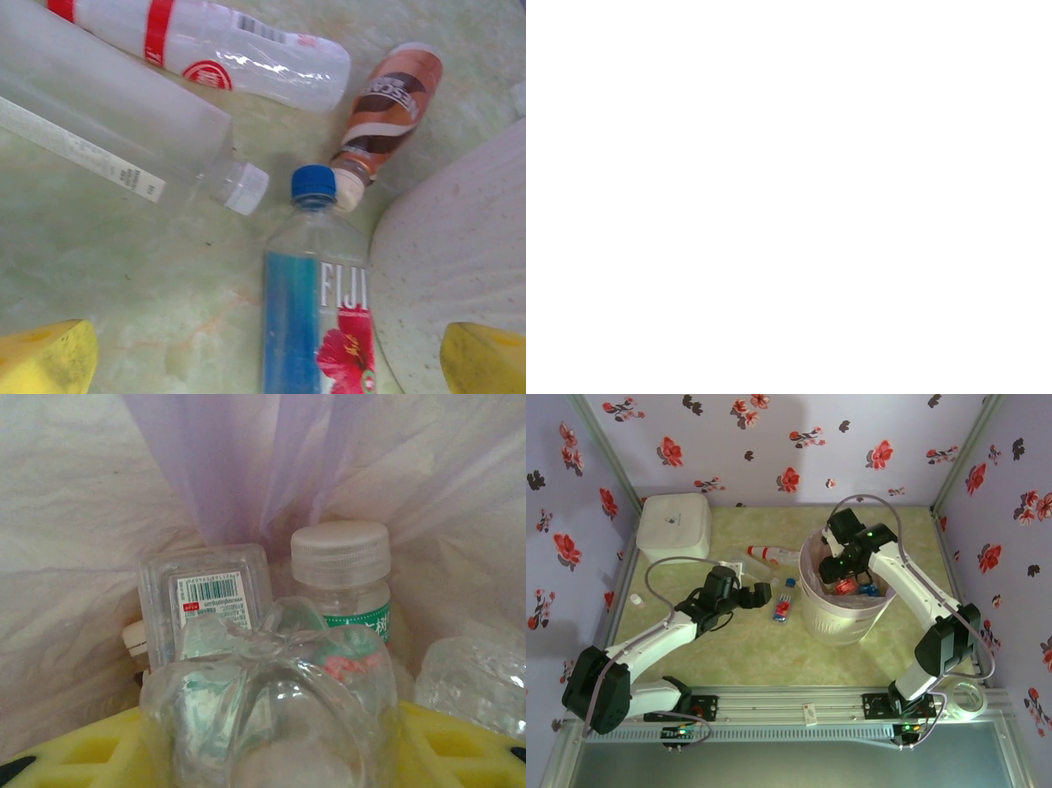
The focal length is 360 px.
the table located at x=109, y=289 vs pixel x=489, y=383 nearer camera ... pixel x=489, y=383
distance camera to pixel x=358, y=123 ... 283 millimetres
the Fiji bottle located at x=319, y=325 depth ... 187 millimetres
Euclidean the Fiji bottle located at x=319, y=325–pixel x=9, y=189 ... 185 millimetres
pixel x=158, y=337 camera depth ... 199 millimetres
greater camera distance (pixel x=97, y=366, pixel x=103, y=214) ... pixel x=103, y=214
pixel x=9, y=189 depth estimate ... 197 millimetres
pixel x=441, y=252 z-depth ... 201 millimetres
